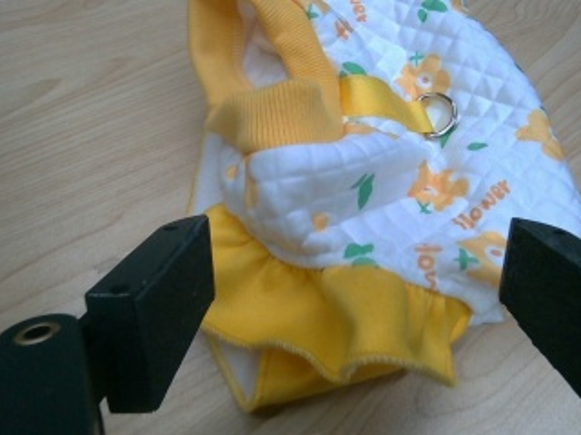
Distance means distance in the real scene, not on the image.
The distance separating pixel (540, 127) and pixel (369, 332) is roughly 12.9 cm.
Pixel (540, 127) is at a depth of 16.0 cm.
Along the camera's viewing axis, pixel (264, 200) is 12.2 cm out.
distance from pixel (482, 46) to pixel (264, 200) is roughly 14.1 cm
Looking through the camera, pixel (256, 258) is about 13.7 cm away.
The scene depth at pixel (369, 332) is 9.2 cm.
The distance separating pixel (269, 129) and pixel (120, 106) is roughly 11.2 cm.
